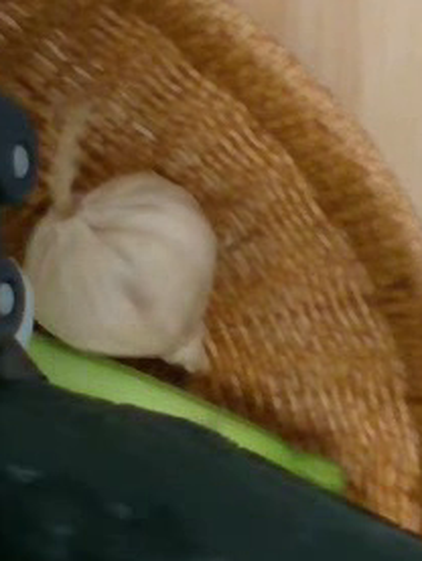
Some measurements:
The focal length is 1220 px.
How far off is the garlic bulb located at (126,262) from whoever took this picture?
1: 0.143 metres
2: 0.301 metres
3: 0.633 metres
2
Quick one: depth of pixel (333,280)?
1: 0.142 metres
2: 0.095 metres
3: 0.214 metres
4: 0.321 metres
4
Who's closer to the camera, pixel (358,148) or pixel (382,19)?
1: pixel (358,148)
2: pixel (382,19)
1
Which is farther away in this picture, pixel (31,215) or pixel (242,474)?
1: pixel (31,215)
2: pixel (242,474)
1
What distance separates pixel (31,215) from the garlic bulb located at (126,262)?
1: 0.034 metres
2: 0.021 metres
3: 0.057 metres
1
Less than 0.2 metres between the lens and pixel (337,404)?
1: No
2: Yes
1
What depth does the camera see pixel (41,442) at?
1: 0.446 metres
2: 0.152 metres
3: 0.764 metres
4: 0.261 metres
2
